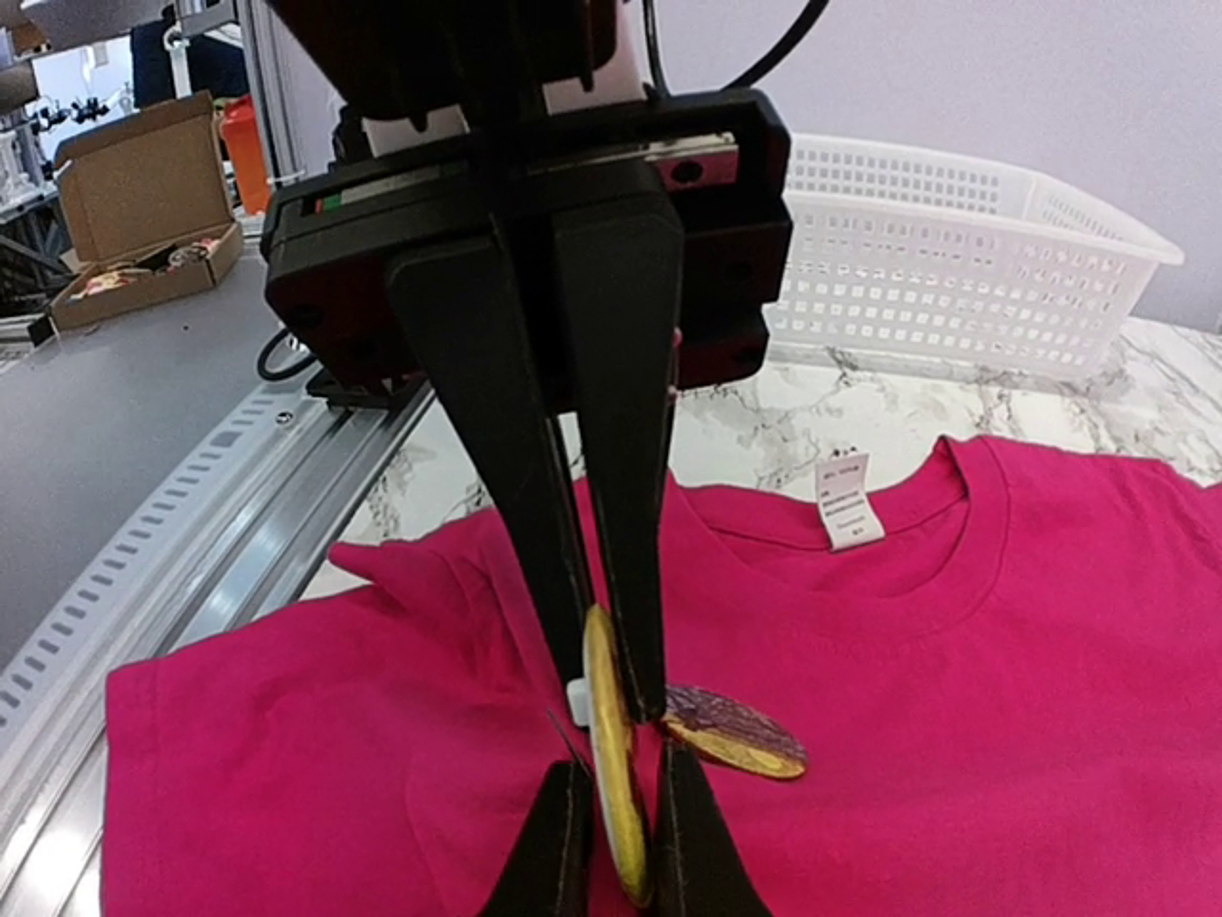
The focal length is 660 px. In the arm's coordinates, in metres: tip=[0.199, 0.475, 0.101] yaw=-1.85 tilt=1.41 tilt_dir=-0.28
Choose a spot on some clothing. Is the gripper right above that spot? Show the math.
Clothing: pixel (995, 677)
Going straight down, the gripper lands at: (603, 788)
Gap right in the image ≈ 0.138 m
Gap up in the image ≈ 0.066 m
Image right, in the arm's axes = (cos(yaw), sin(yaw)) = (cos(-1.85), sin(-1.85)) = (-0.276, -0.961)
Image up, in the arm's axes = (-sin(yaw), cos(yaw)) = (0.961, -0.276)
Move = gap right × image right + gap up × image up = 0.138 × (-0.276, -0.961) + 0.066 × (0.961, -0.276) = (0.025, -0.151) m
New position = tip + move = (0.199, 0.475) + (0.025, -0.151) = (0.224, 0.324) m
Length of the move = √(0.025² + (-0.151)²) = 0.153 m
Lined up (within 0.02 m)? 0.153 ≥ 0.02, so no
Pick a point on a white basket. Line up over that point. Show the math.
White basket: pixel (927, 253)
Going straight down, the gripper lands at: (603, 788)
Gap right in the image ≈ 0.176 m
Gap up in the image ≈ 0.264 m
Image right, in the arm's axes = (cos(yaw), sin(yaw)) = (cos(-1.85), sin(-1.85)) = (-0.276, -0.961)
Image up, in the arm's axes = (-sin(yaw), cos(yaw)) = (0.961, -0.276)
Move = gap right × image right + gap up × image up = 0.176 × (-0.276, -0.961) + 0.264 × (0.961, -0.276) = (0.205, -0.242) m
New position = tip + move = (0.199, 0.475) + (0.205, -0.242) = (0.404, 0.233) m
Length of the move = √(0.205² + (-0.242)²) = 0.317 m
Already lined up (within 0.02 m)? 0.317 ≥ 0.02, so no
